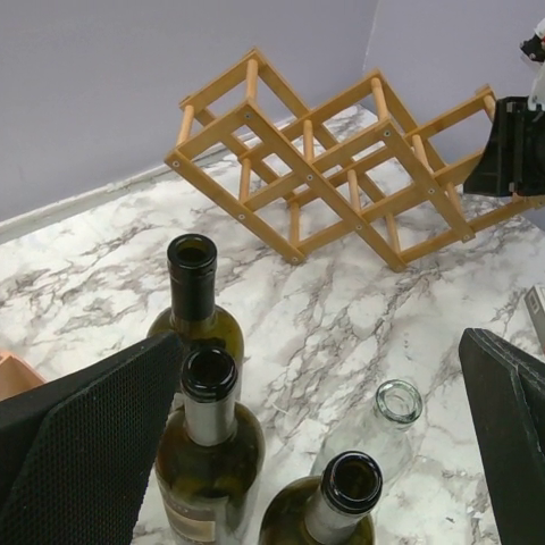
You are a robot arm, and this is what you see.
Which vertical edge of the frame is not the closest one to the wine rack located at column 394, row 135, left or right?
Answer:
Left.
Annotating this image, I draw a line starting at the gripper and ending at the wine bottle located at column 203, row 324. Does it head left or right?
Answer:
Left.
